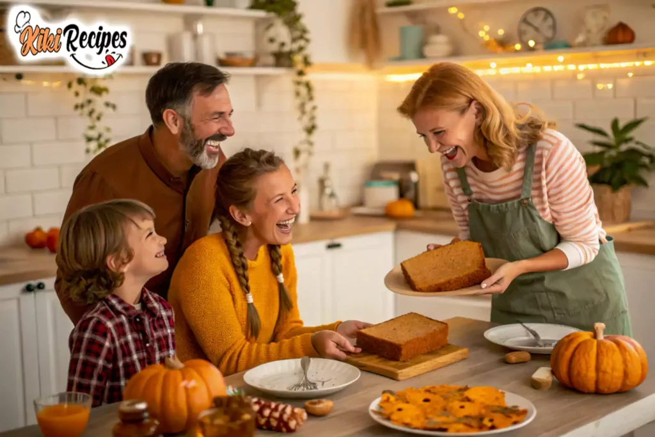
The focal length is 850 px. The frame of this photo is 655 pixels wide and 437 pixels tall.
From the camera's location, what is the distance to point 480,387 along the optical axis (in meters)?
1.89

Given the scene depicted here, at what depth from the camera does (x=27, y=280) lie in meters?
3.39

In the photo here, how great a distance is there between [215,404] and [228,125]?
1.43 m

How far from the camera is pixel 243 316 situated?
244 centimetres

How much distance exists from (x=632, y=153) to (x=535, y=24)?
2.89 feet

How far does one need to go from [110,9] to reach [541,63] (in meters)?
2.28

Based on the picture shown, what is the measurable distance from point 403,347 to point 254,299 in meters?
0.55

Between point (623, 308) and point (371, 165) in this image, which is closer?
point (623, 308)

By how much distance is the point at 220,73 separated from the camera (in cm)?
286

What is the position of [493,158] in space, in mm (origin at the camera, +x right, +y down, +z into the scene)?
(511, -185, 2617)

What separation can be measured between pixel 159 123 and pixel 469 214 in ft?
3.54

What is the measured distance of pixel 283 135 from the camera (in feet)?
16.5

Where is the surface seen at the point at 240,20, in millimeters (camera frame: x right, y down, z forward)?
(-483, -1102, 4742)

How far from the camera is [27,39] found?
3.79m

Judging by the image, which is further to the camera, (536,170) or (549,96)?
(549,96)

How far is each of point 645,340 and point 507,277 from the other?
159cm

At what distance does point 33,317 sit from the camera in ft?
11.2

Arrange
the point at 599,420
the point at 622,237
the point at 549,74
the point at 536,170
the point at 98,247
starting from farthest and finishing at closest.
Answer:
the point at 549,74, the point at 622,237, the point at 536,170, the point at 98,247, the point at 599,420

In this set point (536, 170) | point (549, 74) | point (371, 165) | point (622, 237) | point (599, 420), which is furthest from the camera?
point (371, 165)

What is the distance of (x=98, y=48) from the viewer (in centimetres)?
404

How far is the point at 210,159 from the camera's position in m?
2.78

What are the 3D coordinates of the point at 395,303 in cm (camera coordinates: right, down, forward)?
(38, 48, 480)
